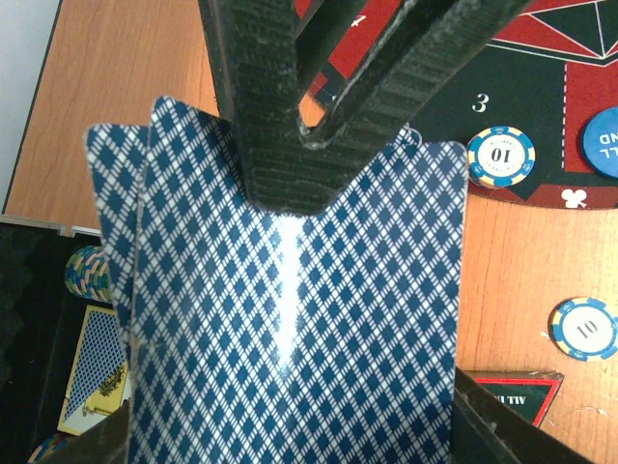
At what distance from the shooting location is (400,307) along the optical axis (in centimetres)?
6.6

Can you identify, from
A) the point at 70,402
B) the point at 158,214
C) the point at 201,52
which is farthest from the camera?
the point at 201,52

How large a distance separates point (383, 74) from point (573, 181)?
0.825 feet

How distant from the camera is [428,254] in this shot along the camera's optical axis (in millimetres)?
68

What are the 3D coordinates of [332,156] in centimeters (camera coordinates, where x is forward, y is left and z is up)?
(6.5, -0.5, 1.3)

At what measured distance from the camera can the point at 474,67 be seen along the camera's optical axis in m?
0.270

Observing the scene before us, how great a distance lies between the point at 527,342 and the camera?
0.804ft

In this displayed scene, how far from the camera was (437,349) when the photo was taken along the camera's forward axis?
0.066 m

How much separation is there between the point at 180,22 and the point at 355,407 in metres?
0.358

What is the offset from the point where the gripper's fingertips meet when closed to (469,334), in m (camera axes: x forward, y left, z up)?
(0.158, -0.109, -0.033)

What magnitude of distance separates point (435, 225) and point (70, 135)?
0.366m

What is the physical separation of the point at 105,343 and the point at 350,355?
265 millimetres

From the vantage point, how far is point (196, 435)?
0.059 m

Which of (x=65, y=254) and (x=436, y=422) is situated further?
(x=65, y=254)

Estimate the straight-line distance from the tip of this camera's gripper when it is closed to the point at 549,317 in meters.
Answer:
0.218

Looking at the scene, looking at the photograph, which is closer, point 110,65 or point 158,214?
point 158,214

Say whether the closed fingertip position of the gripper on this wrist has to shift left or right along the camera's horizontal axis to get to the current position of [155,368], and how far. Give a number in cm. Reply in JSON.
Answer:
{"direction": "left", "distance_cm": 2.4}

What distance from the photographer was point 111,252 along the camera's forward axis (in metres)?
0.061

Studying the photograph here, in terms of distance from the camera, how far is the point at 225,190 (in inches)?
2.56

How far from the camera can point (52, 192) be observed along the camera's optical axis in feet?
1.088

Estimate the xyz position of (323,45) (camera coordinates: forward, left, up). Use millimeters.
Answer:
(107, -5, 53)

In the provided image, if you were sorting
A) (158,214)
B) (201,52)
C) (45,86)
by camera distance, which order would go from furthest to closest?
1. (45,86)
2. (201,52)
3. (158,214)

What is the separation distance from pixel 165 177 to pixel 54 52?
391mm

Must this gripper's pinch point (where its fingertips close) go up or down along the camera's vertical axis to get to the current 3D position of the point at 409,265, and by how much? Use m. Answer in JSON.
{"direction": "up", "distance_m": 0.029}

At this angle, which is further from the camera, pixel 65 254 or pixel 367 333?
pixel 65 254

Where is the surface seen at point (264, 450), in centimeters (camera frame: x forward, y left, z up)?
(6.2, 0.7, -3.6)

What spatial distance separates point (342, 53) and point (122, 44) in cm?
20.0
